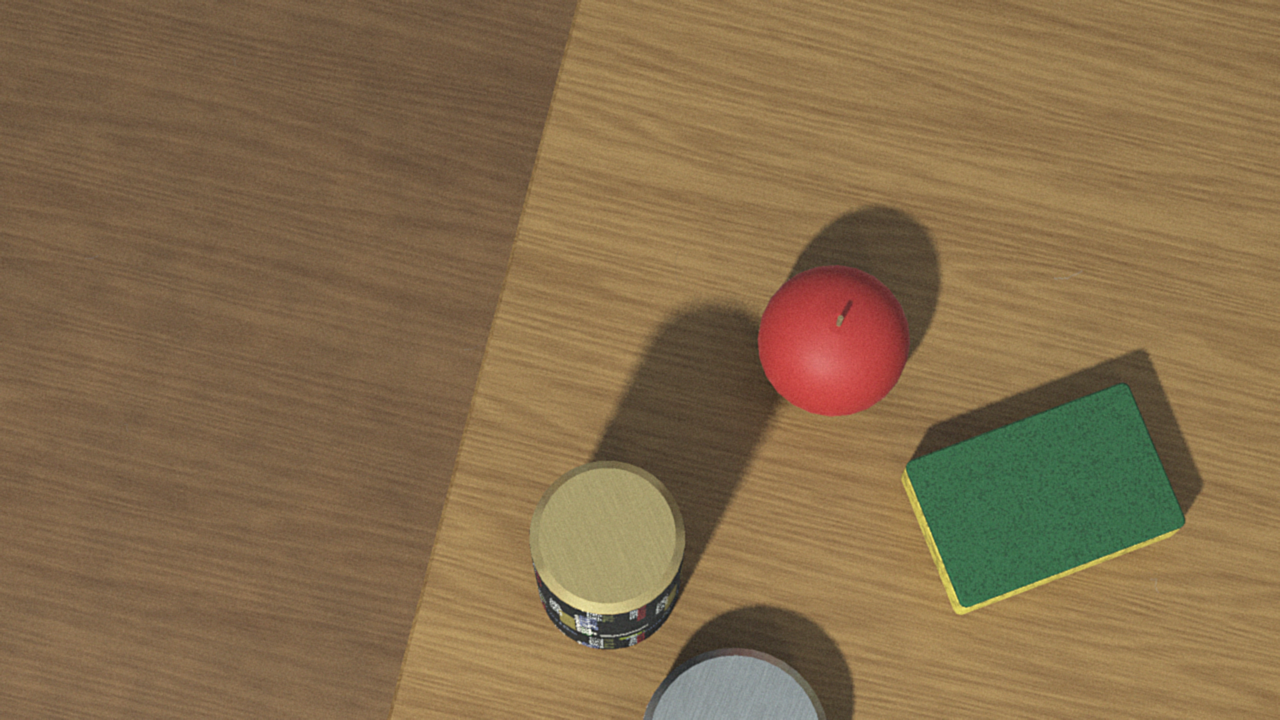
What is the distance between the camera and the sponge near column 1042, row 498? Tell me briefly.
About 1.28 meters from the camera.

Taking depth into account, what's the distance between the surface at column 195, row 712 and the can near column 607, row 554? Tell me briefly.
Roughly 1.01 meters in a straight line.

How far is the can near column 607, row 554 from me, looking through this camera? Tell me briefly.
Approximately 1.17 meters.

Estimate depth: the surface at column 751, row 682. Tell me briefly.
1.25 meters or so.

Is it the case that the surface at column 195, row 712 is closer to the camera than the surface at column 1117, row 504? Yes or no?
no

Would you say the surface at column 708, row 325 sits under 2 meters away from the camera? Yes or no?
yes

